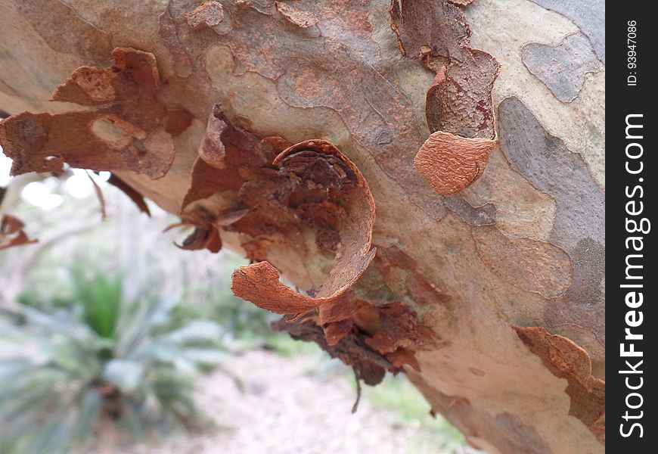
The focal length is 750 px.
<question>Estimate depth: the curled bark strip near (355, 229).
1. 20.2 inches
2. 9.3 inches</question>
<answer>2.</answer>
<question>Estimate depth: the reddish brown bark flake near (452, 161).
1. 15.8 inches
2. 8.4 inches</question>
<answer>2.</answer>
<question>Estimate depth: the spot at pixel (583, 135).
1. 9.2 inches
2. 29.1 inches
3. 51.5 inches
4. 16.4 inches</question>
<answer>1.</answer>
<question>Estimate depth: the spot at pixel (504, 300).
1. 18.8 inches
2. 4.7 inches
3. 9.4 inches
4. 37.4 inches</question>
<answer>3.</answer>
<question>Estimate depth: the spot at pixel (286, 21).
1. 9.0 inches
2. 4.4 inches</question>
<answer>1.</answer>
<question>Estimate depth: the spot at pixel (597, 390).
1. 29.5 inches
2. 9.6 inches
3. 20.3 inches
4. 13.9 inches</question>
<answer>2.</answer>
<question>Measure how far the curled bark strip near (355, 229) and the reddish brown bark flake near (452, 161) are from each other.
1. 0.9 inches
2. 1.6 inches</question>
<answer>2.</answer>
